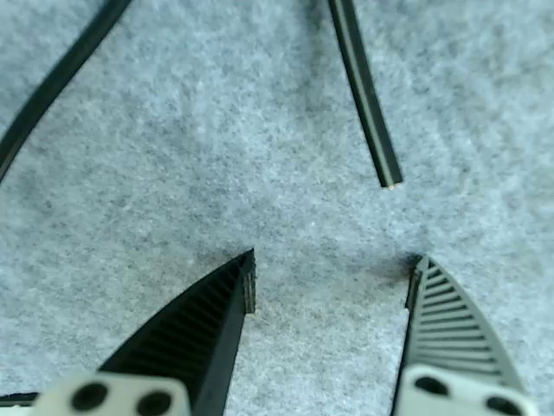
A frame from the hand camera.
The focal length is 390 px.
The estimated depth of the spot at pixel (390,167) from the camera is 78 millimetres.
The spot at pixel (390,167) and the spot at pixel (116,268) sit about 99 millimetres from each other.
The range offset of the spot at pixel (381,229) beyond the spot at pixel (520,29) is 32 millimetres.
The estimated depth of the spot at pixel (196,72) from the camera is 93 millimetres.
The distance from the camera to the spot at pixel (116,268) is 133 millimetres.
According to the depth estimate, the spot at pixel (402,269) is 119 millimetres from the camera.
